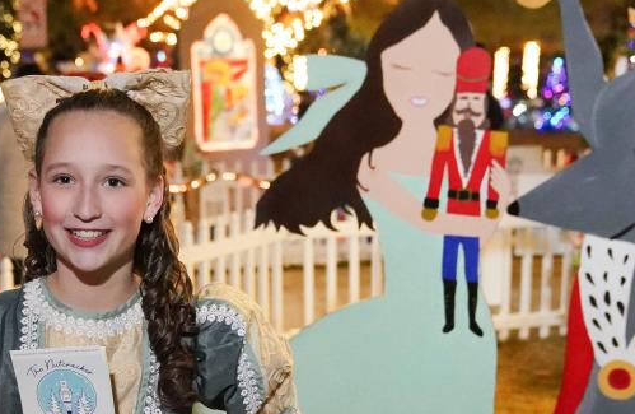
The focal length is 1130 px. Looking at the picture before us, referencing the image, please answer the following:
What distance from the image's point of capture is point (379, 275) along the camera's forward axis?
8.46 m

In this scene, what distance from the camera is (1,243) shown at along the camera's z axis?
656cm

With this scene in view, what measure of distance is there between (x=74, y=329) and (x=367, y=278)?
808cm

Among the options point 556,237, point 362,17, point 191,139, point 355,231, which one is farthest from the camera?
point 362,17

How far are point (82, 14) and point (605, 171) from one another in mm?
20888

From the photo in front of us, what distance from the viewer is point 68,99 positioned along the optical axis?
87.6 inches

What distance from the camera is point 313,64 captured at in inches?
148

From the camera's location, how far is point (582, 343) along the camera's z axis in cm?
357

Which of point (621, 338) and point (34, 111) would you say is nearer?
point (34, 111)

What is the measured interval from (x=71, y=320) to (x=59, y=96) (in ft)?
1.48

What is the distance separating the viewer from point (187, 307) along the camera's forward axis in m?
2.24

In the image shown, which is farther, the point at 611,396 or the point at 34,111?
the point at 611,396

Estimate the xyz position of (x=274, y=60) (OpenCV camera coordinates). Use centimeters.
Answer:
(-71, -239, 1846)

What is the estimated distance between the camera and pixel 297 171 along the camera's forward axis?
391 cm

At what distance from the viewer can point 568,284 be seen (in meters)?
8.53

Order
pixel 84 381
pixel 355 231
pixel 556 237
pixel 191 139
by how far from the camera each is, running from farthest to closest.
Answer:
pixel 191 139 → pixel 556 237 → pixel 355 231 → pixel 84 381

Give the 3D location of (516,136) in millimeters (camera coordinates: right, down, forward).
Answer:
(3852, -1359, 21989)

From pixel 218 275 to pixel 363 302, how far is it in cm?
259

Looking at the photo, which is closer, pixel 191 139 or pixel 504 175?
pixel 504 175

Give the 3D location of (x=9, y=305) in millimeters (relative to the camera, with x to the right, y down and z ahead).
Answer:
(-610, 194, 2235)

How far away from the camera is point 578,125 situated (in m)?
3.49

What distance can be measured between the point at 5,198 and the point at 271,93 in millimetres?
11560

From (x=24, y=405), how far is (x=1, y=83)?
79cm
